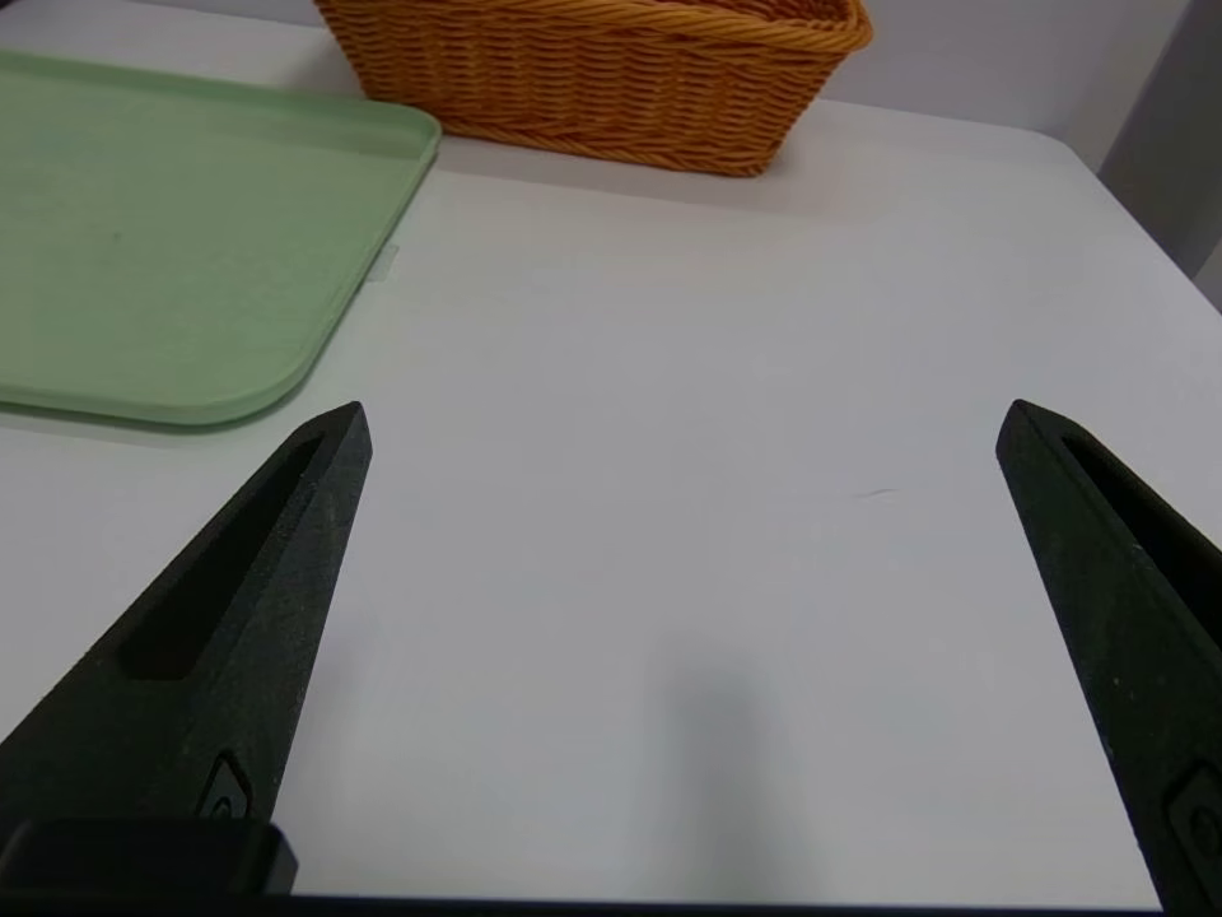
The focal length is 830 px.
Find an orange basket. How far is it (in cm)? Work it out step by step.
Position in the image: (668, 84)
Opposite edges: (363, 87), (820, 87)
Size in pixels = 820 - 363 = 457 px
Physical size ≈ 24.1 cm
Distance from the camera = focal length · physical size / size in pixels = 830 · 24.1 / 457 = 43.8 cm
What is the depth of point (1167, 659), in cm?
8.0
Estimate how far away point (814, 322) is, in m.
0.35
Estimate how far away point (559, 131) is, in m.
0.45
